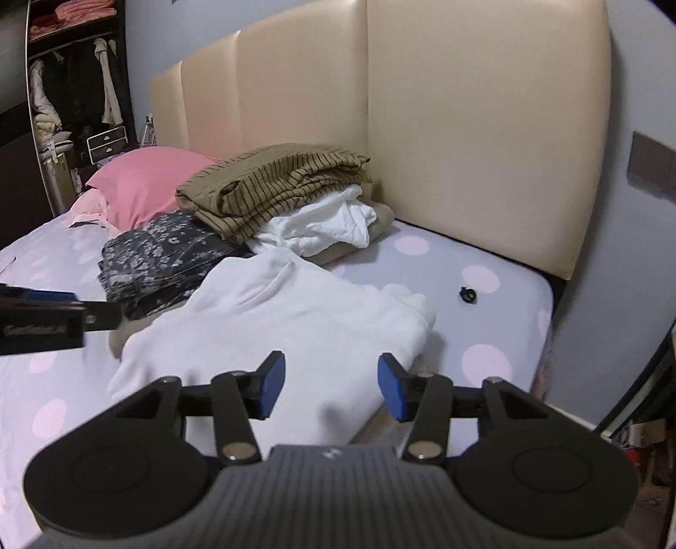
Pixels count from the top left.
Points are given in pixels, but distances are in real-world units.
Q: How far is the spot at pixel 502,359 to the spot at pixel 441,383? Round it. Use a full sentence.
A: The Euclidean distance from the spot at pixel 502,359 to the spot at pixel 441,383 measures 0.34 m.
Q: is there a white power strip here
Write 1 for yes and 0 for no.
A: 0
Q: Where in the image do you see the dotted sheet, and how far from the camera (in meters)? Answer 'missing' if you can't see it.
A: 486,270, 0.53 m
